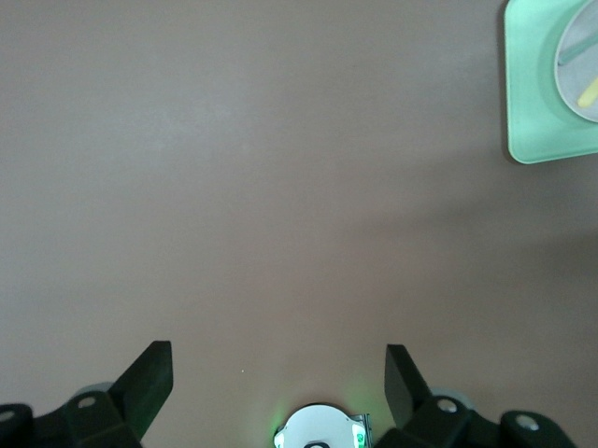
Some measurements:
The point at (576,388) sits 71.6 cm from the camera.
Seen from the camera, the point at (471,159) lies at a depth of 61.3 cm.
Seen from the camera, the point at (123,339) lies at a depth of 70.3 cm.
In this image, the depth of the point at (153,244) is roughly 65.5 cm.
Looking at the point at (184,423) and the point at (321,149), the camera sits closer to the point at (321,149).
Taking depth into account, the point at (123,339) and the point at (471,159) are 72.5 cm apart.
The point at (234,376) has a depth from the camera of 72.0 cm.
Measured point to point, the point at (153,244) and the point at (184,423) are 39.1 cm apart.
